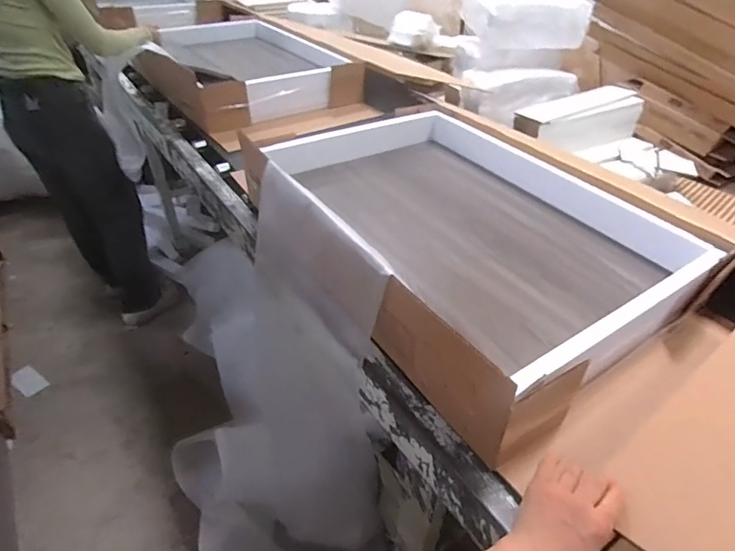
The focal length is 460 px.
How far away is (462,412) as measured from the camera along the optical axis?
649 millimetres

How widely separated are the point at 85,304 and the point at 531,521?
188.1 centimetres

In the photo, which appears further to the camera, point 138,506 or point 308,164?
point 138,506

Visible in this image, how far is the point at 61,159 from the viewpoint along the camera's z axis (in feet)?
5.083

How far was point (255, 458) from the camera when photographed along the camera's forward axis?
1.274 m

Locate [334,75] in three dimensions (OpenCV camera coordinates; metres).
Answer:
(-0.114, -0.710, 1.619)

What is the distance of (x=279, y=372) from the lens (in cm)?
133.4

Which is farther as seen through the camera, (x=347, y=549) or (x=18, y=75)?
(x=18, y=75)

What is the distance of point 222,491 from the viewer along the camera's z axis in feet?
4.064

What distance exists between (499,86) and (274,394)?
2.033 meters

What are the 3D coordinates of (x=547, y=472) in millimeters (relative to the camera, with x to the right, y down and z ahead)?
(184, 201, 459)

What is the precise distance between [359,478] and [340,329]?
0.643m

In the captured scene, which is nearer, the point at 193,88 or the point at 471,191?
the point at 471,191

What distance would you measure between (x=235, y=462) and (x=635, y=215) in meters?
1.179

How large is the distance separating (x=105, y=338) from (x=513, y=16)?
96.72 inches

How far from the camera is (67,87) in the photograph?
148.3 cm

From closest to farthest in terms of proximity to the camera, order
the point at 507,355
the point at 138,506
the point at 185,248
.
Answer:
the point at 507,355 < the point at 138,506 < the point at 185,248

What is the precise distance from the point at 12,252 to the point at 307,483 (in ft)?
6.096

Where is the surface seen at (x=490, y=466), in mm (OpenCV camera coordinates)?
(174, 270, 636)

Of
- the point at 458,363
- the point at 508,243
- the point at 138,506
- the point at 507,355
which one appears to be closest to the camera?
the point at 458,363

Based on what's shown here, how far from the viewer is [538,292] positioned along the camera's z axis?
33.57 inches

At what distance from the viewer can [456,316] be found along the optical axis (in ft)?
2.589

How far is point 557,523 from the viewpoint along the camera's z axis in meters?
0.405
